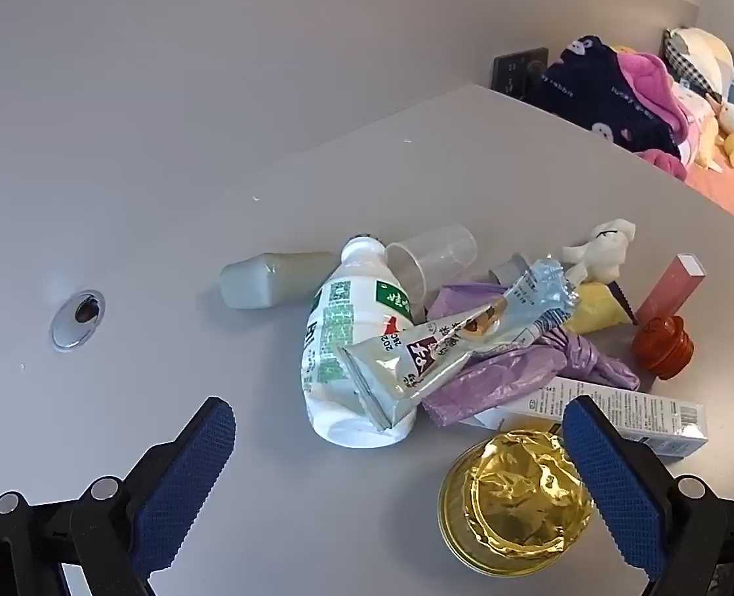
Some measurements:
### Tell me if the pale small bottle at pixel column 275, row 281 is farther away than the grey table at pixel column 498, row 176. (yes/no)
no

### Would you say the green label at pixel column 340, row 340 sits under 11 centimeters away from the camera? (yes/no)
no

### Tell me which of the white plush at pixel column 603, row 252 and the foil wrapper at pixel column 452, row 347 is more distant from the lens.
the white plush

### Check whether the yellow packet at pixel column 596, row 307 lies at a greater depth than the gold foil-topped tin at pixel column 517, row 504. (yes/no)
yes

